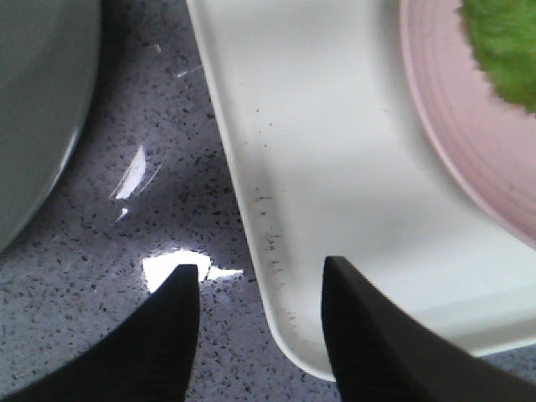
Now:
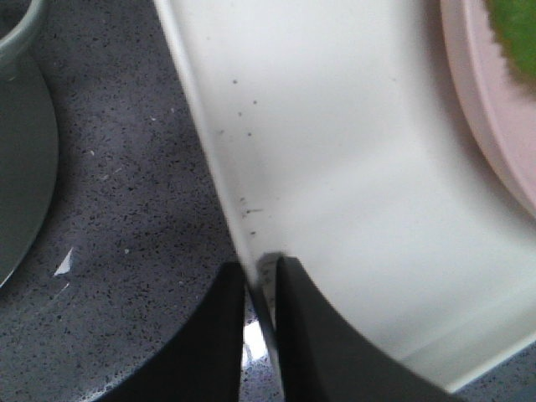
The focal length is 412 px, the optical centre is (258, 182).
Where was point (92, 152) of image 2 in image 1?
[158, 47]
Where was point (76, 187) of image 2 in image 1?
[131, 100]
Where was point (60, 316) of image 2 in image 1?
[96, 285]
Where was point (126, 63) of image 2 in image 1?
out of view
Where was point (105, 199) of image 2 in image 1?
[171, 127]
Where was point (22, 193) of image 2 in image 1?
[45, 105]
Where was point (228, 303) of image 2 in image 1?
on the gripper
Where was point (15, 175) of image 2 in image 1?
[37, 72]
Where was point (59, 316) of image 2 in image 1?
[94, 285]
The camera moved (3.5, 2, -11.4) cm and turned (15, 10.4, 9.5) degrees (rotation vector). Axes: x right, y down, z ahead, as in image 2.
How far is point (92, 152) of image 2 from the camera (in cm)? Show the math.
Same point in image 1: (158, 47)
Lens distortion: small
With the camera's turn undone = (158, 47) rotated by (-15, -10.4, -9.5) degrees = (68, 179)
Disparity in y = 179 − 152 = 27 px
Pixels from centre = 179 − 182 = -3 px
Depth = (focal length × move down − pixels from centre × move ahead) ÷ disparity = (412 × 2 − (-3) × (-11.4)) ÷ 27 = (824 − 34.2) ÷ 27 = 789.8 ÷ 27 = 29.3 cm
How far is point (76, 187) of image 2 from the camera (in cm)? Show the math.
Same point in image 1: (131, 100)
Lens distortion: small
With the camera's turn undone = (131, 100) rotated by (-15, -10.4, -9.5) degrees = (41, 237)
Disparity in y = 237 − 187 = 50 px
Pixels from centre = 237 − 182 = 55 px
Depth = (focal length × move down − pixels from centre × move ahead) ÷ disparity = (412 × 2 − 55 × (-11.4)) ÷ 50 = (824 − (-627)) ÷ 50 = 1451 ÷ 50 = 29.0 cm
